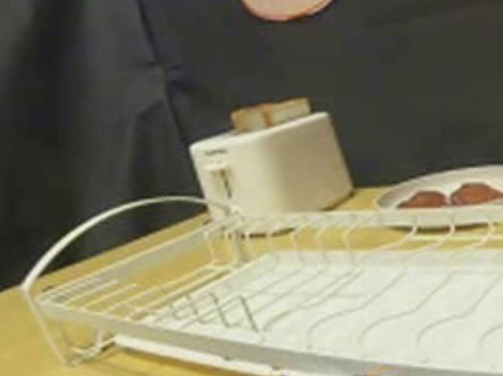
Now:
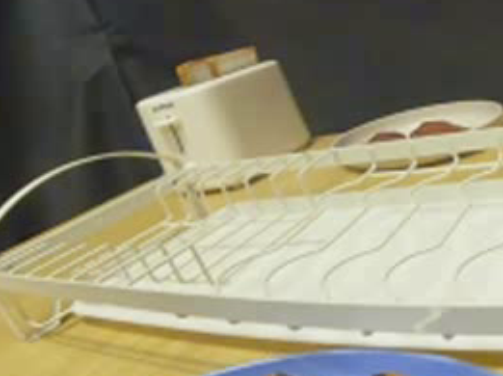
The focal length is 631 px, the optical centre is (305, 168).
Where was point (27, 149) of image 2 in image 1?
[76, 176]
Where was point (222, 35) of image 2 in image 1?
[276, 80]
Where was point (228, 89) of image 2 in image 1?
[279, 139]
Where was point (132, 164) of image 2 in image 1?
[181, 207]
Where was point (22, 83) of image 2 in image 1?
[77, 109]
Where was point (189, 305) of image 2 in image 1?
[232, 350]
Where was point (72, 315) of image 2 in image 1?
[113, 345]
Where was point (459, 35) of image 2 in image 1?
out of view
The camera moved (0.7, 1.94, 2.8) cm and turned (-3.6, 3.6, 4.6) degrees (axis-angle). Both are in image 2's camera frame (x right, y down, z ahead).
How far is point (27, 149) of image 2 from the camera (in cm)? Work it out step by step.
Match in image 1: (76, 176)
Lens distortion: too large to triangulate
Estimated depth: about 111.6 cm
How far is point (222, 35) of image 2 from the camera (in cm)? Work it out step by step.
Match in image 1: (276, 80)
Lens distortion: too large to triangulate
Estimated depth: about 100.7 cm
